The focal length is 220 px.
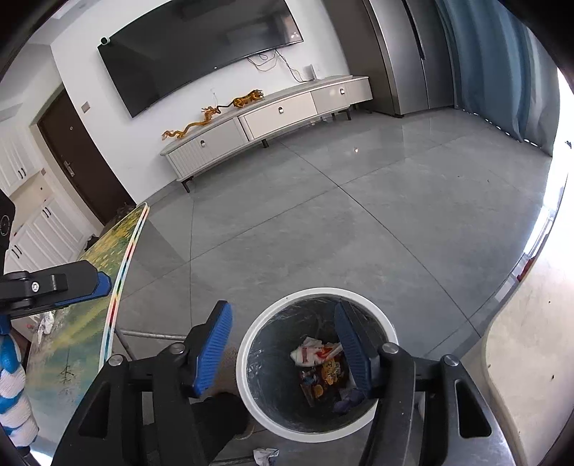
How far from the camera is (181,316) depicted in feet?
2.60

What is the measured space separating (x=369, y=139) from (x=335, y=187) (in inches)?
24.00

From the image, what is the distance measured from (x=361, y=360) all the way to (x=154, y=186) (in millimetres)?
2199

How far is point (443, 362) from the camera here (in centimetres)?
6.5

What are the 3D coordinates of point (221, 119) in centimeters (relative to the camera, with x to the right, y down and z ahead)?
(-45.0, -95.7, 137.3)

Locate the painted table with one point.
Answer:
(76, 340)

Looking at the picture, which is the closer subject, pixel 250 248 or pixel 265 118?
pixel 250 248

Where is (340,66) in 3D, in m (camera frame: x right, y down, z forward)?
(0.544, -1.752, 1.510)

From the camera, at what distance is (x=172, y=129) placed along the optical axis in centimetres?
149.2

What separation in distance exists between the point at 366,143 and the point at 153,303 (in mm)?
1541

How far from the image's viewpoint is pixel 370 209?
0.85 m

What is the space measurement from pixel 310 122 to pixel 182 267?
1606mm

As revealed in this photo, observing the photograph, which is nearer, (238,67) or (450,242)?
(450,242)

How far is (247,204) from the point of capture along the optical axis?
3.830ft

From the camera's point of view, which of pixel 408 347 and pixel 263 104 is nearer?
pixel 408 347

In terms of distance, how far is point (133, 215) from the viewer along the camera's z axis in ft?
1.34

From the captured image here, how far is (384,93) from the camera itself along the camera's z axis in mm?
1358

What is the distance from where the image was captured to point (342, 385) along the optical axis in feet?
1.24
